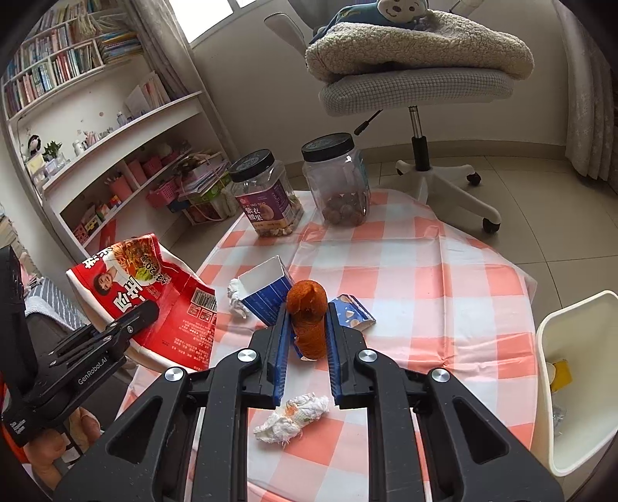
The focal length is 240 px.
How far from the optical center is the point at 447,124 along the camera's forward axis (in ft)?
3.03

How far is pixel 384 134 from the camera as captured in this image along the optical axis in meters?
1.10

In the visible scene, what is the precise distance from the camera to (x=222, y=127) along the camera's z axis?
3.788 feet

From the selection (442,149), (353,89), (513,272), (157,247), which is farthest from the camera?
(442,149)

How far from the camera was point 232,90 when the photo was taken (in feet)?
3.50

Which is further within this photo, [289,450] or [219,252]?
[219,252]

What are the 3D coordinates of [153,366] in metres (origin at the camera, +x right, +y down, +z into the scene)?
(-0.127, 0.094, 0.148)

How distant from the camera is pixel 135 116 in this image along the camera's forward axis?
3.247 feet

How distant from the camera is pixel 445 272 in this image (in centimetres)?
29.2

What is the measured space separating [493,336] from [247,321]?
0.35m

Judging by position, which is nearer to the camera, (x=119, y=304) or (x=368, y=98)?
(x=119, y=304)

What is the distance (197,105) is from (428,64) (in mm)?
1234

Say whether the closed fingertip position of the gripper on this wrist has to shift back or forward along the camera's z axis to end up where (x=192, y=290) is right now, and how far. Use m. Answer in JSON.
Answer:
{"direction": "forward", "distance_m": 0.064}

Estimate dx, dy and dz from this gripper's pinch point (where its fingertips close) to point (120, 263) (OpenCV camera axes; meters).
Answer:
(-0.149, -0.027, 0.015)

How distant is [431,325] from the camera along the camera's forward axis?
252 mm

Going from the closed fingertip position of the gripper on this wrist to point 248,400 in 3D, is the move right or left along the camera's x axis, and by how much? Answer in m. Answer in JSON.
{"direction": "left", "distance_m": 0.020}

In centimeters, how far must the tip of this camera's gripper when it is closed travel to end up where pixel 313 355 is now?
2.6

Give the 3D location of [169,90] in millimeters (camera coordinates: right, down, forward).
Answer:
(-838, -968, 997)

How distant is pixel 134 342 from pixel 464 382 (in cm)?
31.5

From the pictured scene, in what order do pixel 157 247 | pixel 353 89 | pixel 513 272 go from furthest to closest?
pixel 353 89, pixel 513 272, pixel 157 247

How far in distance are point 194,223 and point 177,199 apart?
229 mm

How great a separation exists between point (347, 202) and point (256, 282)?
0.772 ft

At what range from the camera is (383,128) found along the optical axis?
42.20 inches

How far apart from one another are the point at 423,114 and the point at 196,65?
1306 millimetres

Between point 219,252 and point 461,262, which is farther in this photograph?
point 219,252

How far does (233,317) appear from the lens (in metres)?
0.37

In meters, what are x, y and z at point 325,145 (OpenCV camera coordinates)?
(0.028, -0.178, 0.369)
